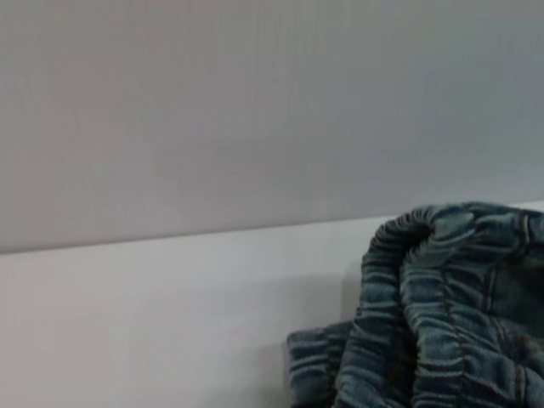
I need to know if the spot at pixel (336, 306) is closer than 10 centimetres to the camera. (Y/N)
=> N
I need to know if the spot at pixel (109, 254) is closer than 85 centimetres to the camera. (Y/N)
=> Y
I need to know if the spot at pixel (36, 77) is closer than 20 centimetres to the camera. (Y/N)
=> N
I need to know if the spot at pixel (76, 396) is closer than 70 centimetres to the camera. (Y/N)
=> Y
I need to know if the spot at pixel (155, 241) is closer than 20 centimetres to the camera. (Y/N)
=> N
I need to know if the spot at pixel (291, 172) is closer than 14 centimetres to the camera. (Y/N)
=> N
